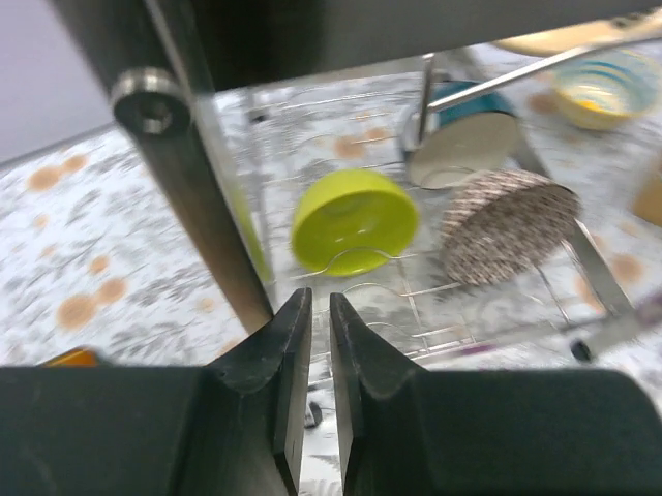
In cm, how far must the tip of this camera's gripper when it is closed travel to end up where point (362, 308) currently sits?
26.2

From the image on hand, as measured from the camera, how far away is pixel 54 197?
49.4 cm

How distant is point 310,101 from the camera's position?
0.550 metres

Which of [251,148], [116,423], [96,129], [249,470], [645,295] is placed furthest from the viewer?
[96,129]

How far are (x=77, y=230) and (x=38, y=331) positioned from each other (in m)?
0.120

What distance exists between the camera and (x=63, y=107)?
1.717 ft

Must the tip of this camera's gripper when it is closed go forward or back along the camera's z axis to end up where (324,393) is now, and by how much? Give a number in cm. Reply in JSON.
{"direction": "forward", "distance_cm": 21.9}

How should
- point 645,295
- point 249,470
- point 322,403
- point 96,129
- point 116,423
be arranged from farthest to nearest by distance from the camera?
point 96,129, point 645,295, point 322,403, point 249,470, point 116,423

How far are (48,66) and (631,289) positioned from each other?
2.268ft

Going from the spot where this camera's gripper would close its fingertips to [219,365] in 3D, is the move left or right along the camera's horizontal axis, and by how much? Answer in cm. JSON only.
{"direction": "left", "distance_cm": 1.9}

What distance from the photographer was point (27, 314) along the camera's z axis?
0.421 meters

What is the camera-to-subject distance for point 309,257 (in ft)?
1.275

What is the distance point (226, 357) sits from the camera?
8.7 cm

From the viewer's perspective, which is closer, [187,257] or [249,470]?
[249,470]

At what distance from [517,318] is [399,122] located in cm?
28.1

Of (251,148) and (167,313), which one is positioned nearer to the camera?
(167,313)

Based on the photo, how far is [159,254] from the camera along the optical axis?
1.467 feet

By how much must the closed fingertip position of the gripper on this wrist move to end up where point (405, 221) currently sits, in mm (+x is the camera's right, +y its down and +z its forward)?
(78, -46, 225)

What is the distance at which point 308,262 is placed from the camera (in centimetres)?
39.2

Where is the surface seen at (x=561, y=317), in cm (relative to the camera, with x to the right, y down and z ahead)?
(23.1, 6.4, 39.0)

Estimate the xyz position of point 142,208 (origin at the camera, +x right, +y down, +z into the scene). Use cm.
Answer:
(-21.4, -5.2, 47.9)

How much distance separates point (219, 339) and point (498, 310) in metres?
0.275

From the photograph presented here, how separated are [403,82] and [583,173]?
0.842ft

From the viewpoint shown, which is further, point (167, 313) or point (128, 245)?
point (128, 245)

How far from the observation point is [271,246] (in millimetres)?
446

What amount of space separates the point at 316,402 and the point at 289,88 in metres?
0.417

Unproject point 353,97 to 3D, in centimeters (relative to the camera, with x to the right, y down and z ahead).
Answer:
(4.1, -20.9, 55.0)
